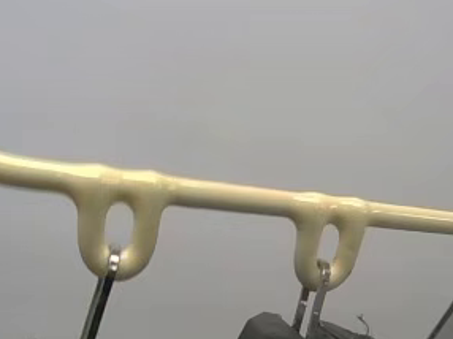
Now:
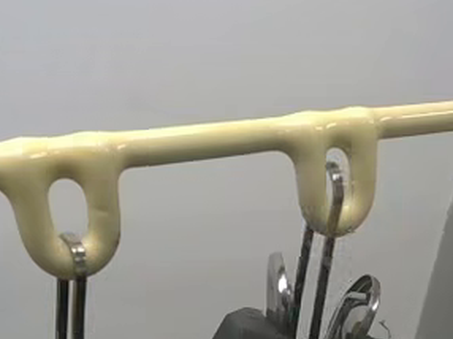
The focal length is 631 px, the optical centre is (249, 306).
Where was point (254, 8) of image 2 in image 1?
[332, 48]
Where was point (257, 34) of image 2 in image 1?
[330, 72]
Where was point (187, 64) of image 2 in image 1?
[260, 87]
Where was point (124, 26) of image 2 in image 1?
[209, 41]
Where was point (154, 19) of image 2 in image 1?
[238, 40]
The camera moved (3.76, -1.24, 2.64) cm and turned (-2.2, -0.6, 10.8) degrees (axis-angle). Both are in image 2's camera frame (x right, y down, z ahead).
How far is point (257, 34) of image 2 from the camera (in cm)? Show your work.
Match in image 1: (330, 72)
Lens distortion: small
With the camera's turn undone = (330, 72) rotated by (2.2, 0.6, -10.8) degrees = (290, 32)
Shift in x = 290 - 257 = 33 px
Pixels from centre = 290 - 249 = 41 px
Depth = (focal length × move right - pixels from centre × move ahead) / shift = (631 × 3.76 - 41 × 2.64) / 33 = (2372.56 - 108.24) / 33 = 2264.32 / 33 = 68.6 cm
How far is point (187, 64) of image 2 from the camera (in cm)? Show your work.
Match in image 1: (260, 87)
Lens distortion: small
With the camera's turn undone = (260, 87) rotated by (2.2, 0.6, -10.8) degrees = (223, 61)
Shift in x = 223 - 187 = 36 px
Pixels from centre = 223 - 249 = -26 px
Depth = (focal length × move right - pixels from centre × move ahead) / shift = (631 × 3.76 - (-26) × 2.64) / 36 = (2372.56 - (-68.64)) / 36 = 2441.2 / 36 = 67.8 cm
